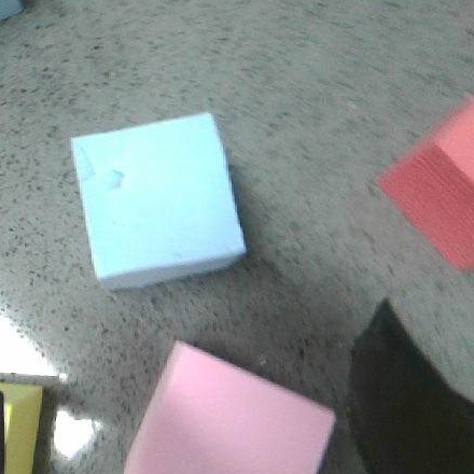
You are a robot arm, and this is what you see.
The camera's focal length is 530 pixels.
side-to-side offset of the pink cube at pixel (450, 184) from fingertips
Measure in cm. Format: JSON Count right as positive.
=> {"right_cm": 12.2}
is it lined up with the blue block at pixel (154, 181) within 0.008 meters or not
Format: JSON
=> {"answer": false}
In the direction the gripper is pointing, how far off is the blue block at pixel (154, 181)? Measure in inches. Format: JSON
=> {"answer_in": 4.4}
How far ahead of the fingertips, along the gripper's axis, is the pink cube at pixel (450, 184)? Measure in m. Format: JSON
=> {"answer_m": 0.130}
